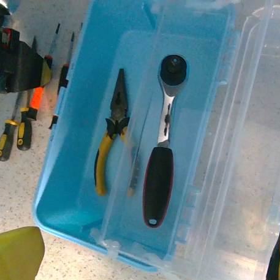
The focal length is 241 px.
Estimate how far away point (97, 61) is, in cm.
28.7
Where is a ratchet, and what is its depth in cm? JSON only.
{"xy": [160, 166], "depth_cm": 20.2}
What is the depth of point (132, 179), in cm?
29.5
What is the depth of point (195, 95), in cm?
28.3
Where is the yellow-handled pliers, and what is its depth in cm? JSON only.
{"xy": [111, 141], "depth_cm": 30.0}
